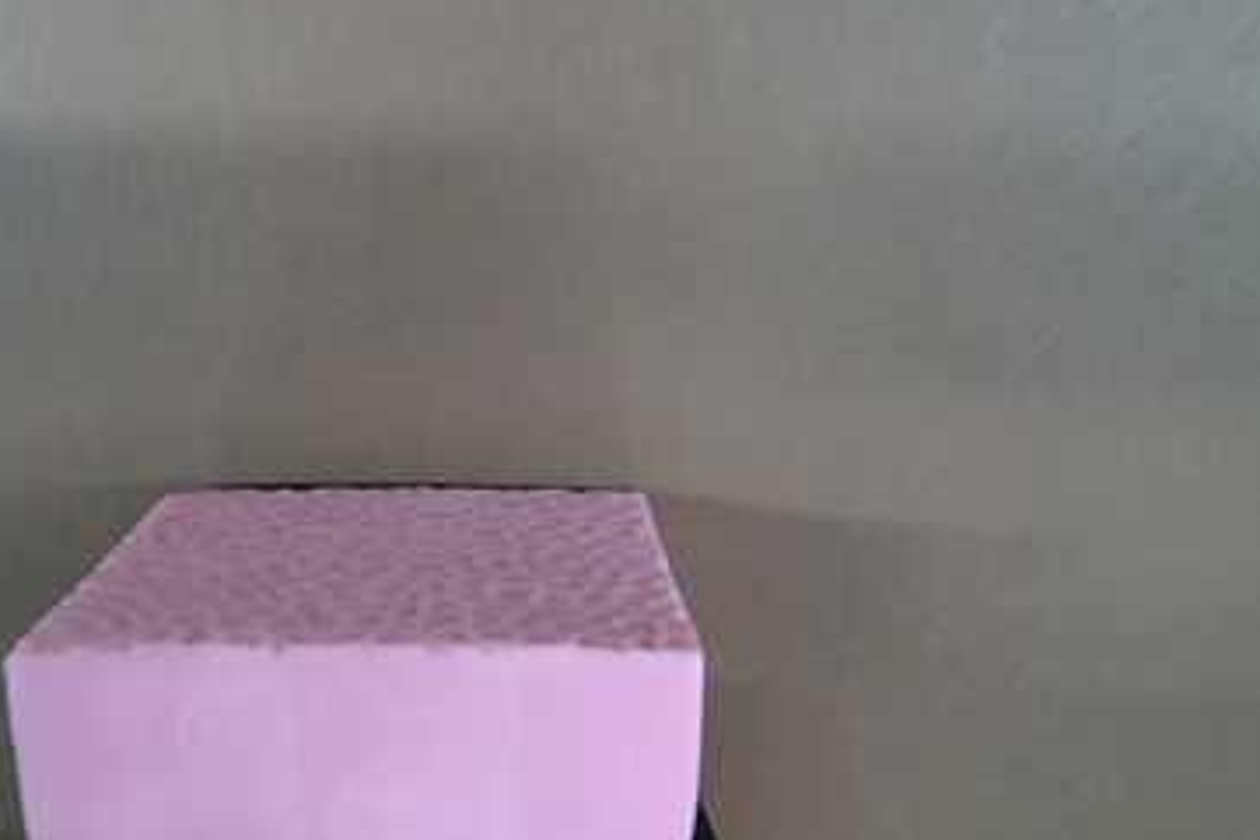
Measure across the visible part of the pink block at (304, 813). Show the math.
Physical span ~ 5.6 cm
Edges: (26, 813), (691, 813)
Span in pixels = 691 - 26 = 665 px
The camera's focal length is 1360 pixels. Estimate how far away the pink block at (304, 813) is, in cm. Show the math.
Distance = focal length * physical span / span in pixels = 1360 * 5.6 / 665 = 11.5 cm
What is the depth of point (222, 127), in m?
0.172
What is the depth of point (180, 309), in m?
0.176
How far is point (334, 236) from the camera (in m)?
0.172
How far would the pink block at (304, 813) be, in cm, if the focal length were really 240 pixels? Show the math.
Distance = focal length * physical span / span in pixels = 240 * 5.6 / 665 = 2.0 cm
